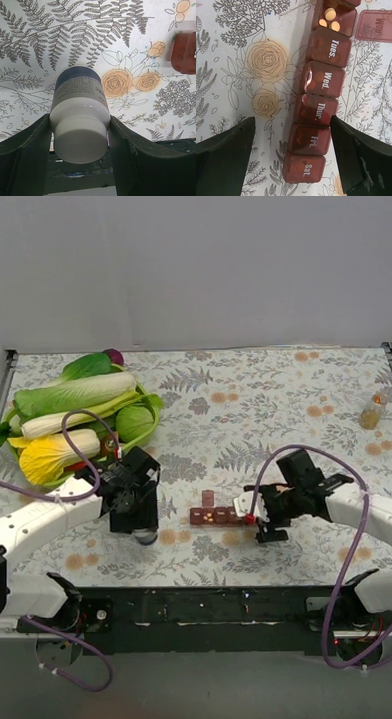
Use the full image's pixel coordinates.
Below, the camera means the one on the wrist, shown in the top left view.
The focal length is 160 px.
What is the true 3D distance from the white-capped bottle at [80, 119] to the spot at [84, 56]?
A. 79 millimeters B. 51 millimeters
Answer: A
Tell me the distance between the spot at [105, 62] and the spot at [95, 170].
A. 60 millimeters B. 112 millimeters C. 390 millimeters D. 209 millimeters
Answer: D
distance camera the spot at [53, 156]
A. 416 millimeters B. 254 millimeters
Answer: B
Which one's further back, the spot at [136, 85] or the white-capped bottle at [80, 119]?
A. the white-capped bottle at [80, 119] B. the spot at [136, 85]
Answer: B
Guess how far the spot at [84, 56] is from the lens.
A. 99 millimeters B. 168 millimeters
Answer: B
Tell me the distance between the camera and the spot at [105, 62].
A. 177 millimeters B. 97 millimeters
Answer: A
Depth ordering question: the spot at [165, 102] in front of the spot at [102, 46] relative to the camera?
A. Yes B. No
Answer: B
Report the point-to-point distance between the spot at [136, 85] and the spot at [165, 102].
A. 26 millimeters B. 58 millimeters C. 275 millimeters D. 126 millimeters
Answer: B
